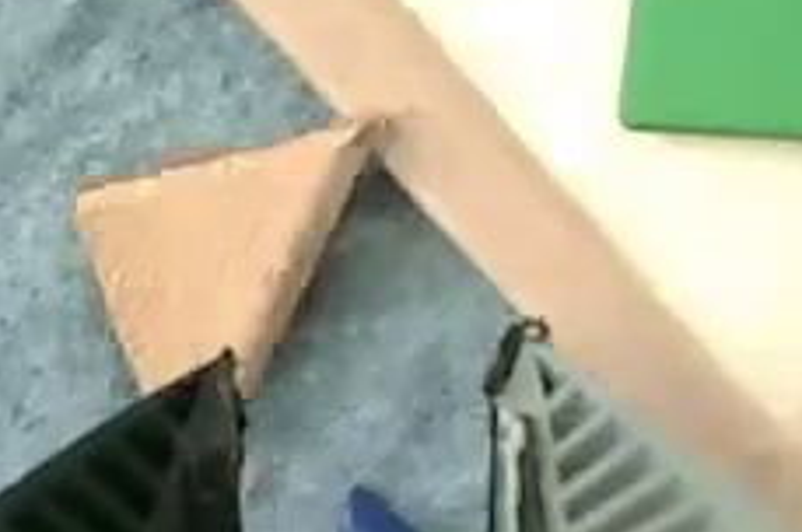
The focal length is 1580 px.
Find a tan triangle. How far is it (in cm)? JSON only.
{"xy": [208, 243], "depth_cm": 15.5}
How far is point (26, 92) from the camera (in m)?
0.16
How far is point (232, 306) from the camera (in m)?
0.15
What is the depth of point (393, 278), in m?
0.17
